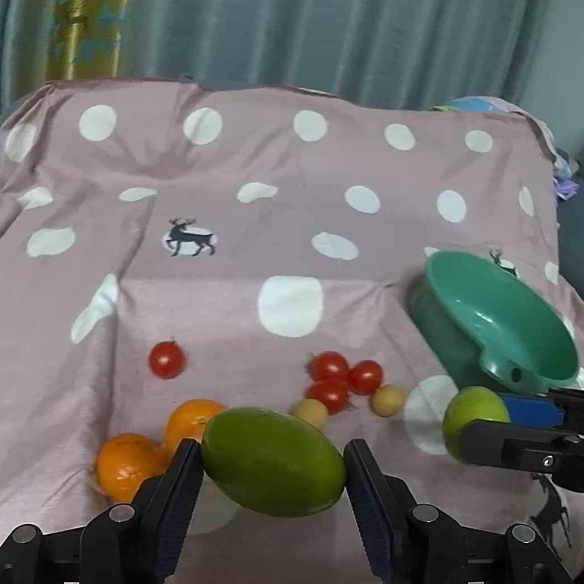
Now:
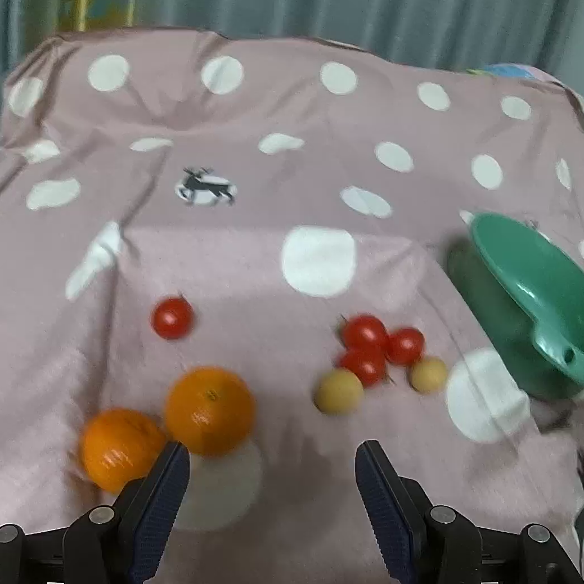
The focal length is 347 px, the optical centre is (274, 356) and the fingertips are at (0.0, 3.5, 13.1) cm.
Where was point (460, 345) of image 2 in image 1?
[416, 373]
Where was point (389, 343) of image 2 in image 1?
[350, 375]
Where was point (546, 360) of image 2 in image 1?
[495, 380]
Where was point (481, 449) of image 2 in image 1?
[436, 460]
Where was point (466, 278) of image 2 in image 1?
[423, 312]
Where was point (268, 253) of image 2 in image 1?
[247, 301]
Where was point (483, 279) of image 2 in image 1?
[436, 313]
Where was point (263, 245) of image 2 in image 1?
[242, 293]
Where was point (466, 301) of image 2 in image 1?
[422, 334]
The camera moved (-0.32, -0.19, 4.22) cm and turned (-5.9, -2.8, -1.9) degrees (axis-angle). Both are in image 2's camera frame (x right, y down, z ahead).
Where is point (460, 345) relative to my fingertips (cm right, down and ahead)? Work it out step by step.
Same point in image 1: (416, 373)
Lens distortion: too large to triangulate
Depth by eye ≈ 23.7 cm
Right of the camera ≈ 14.1 cm
Down from the camera ≈ -0.9 cm
From the fingertips = (right, down, depth) - fingertips = (14.1, -0.9, 23.7) - (0.0, 3.5, 13.1) = (14.1, -4.4, 10.6) cm
Between the fingers? no
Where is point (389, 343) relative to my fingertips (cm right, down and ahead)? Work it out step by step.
Same point in image 1: (350, 375)
Lens distortion: too large to triangulate
Depth by eye ≈ 23.1 cm
Right of the camera ≈ 7.9 cm
Down from the camera ≈ -0.9 cm
From the fingertips = (right, down, depth) - fingertips = (7.9, -0.9, 23.1) - (0.0, 3.5, 13.1) = (7.9, -4.4, 10.0) cm
Between the fingers? no
